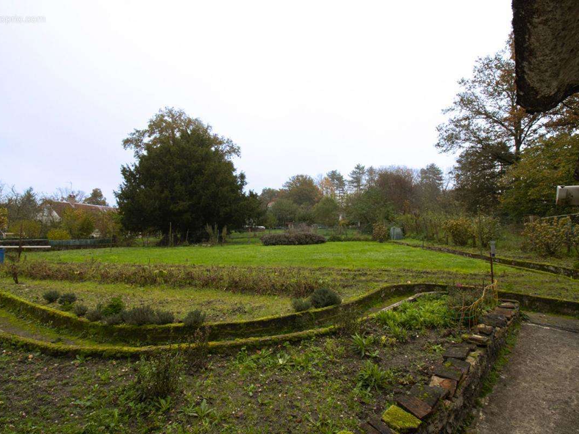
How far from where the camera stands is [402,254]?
15256 mm

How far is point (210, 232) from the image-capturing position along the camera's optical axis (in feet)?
81.5

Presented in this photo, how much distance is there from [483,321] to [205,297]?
542 centimetres

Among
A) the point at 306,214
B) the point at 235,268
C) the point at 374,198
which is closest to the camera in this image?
the point at 235,268

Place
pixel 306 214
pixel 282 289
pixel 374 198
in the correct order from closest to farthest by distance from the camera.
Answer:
pixel 282 289 → pixel 374 198 → pixel 306 214

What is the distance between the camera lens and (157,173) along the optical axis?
25.9 m

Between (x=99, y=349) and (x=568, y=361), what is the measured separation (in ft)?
20.4

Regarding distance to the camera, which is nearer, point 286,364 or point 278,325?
point 286,364

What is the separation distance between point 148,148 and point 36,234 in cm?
1111

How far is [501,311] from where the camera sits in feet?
18.0

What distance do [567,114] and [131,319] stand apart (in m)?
20.8

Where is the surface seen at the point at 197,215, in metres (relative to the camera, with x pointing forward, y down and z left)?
(26.62, -0.12, 8.02)

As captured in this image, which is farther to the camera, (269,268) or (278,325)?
(269,268)

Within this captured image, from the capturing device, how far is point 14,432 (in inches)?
94.7

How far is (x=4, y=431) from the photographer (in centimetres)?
242

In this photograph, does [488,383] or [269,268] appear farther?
[269,268]

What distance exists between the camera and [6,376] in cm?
342

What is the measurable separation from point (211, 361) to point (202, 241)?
2350cm

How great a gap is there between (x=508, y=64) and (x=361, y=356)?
25.1m

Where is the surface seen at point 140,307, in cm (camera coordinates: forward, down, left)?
(502, 150, 246)

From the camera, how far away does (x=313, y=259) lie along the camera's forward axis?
13810mm

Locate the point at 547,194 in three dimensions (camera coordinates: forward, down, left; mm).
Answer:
(15404, -1073, -12280)

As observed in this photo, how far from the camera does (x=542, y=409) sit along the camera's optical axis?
3.28m
